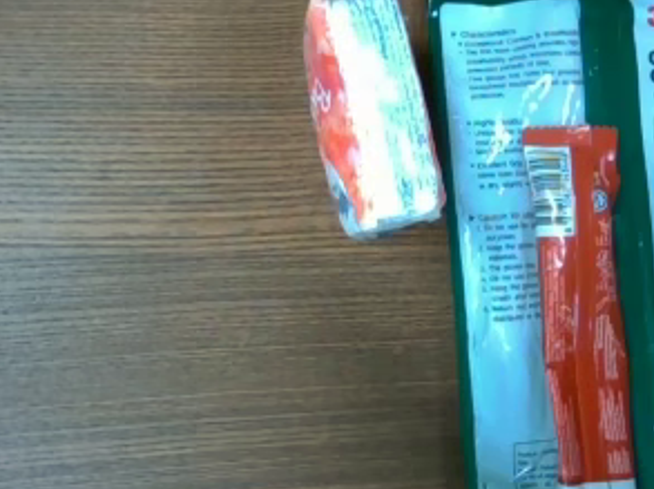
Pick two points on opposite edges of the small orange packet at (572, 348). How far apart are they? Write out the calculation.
Actual size ≈ 2.8 cm
Endpoints: (543, 350), (623, 345)
Apparent size = √((623 − 543)² + (350 − 345)²) = 80 px
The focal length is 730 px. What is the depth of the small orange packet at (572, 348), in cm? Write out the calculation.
Depth = focal length × actual size / apparent size = 730 × 2.8 / 80 = 25.5 cm
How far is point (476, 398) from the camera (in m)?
0.247
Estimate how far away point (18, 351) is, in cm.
24.4
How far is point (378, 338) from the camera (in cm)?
25.8
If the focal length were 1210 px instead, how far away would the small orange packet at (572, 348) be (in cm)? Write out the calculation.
Depth = focal length × actual size / apparent size = 1210 × 2.8 / 80 = 42.4 cm
